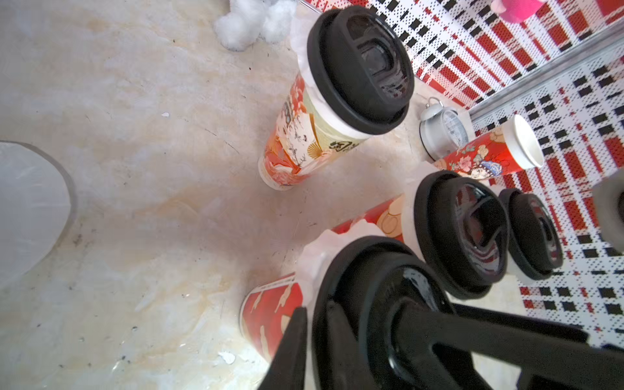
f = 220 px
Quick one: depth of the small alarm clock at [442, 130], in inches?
Around 19.3 inches.
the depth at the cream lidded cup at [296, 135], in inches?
Estimated at 7.3 inches.
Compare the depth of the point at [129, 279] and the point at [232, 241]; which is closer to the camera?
That would be the point at [129, 279].
